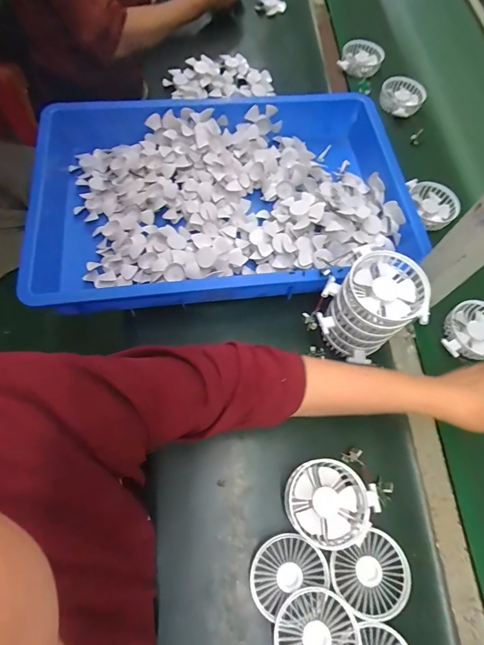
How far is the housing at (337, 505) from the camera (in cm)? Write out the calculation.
Edge pixels: (284, 505), (380, 505)
Real size ≈ 11.5 cm
Apparent size = 380 − 284 = 96 px
Focal length ≈ 350 px
Distance = focal length × real size ÷ apparent size = 350 × 11.5 ÷ 96 = 41.9 cm
